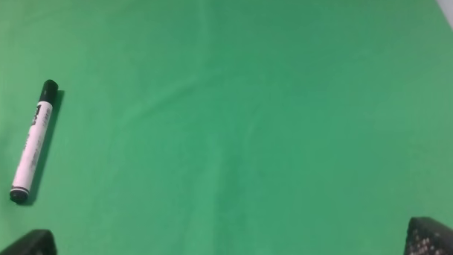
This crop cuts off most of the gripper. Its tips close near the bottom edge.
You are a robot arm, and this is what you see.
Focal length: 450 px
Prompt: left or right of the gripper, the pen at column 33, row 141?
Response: Left

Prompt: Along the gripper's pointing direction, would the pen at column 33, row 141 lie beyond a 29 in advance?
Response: Nope

